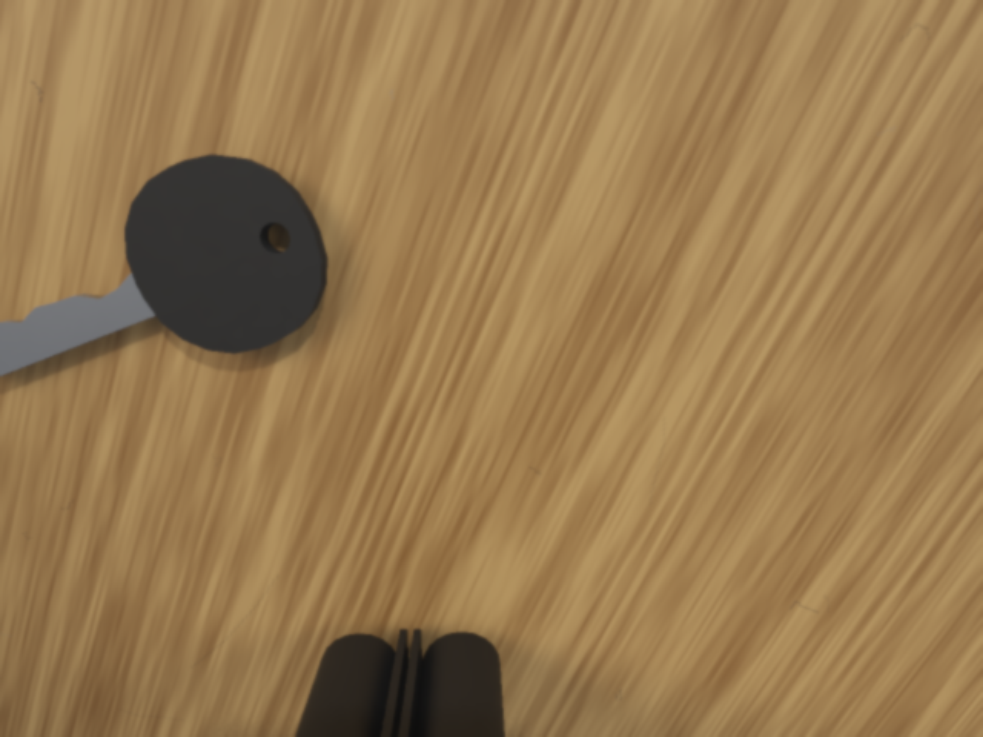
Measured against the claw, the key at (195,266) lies left.
